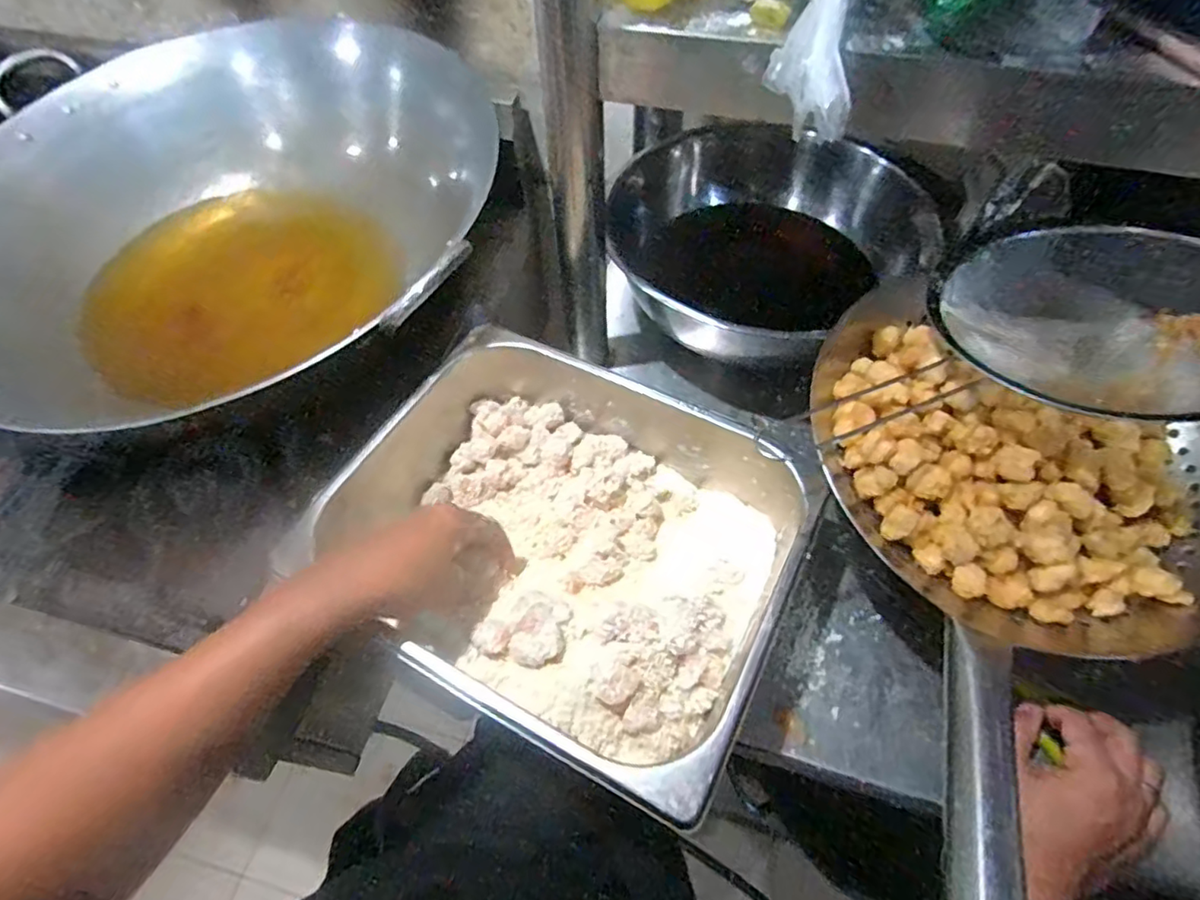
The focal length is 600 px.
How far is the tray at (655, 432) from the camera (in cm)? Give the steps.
Opposite edges: (310, 503), (732, 752)
True span: about 37.6 cm
Span in pixels = sqrt((732 - 310)^2 + (752 - 503)^2) = 490 px
Distance from the camera = focal length * true span / span in pixels = 600 * 37.6 / 490 = 46.0 cm
